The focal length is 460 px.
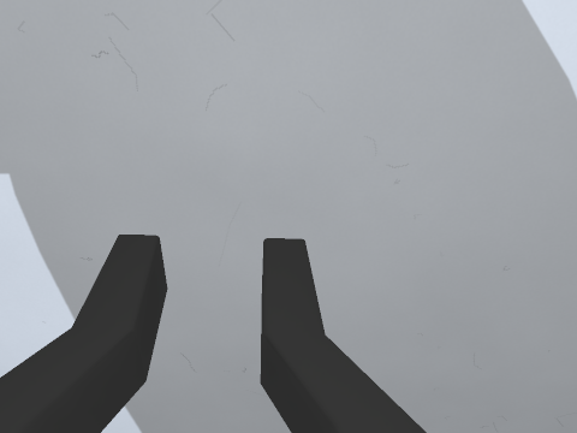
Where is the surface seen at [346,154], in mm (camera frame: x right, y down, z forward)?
(16, -17, 125)

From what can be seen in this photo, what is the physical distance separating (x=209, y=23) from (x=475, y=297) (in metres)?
0.12

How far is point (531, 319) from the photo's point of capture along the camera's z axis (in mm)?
164

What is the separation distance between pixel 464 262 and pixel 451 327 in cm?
3.2

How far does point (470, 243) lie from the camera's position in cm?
14.3

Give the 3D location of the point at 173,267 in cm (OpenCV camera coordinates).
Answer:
(-3.8, 1.7, 15.0)

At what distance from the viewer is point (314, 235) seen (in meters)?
0.14

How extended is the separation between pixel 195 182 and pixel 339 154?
4.1 cm

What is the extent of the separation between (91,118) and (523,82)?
108mm

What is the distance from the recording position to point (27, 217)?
0.14 m

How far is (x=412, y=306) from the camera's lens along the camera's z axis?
0.527ft

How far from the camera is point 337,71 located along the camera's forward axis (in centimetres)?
11.1

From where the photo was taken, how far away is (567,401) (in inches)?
7.64

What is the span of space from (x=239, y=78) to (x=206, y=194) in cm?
3.6

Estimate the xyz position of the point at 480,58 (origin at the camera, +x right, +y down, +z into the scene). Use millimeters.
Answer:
(44, -37, 109)

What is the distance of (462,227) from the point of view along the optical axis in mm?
140

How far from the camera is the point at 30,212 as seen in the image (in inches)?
5.38
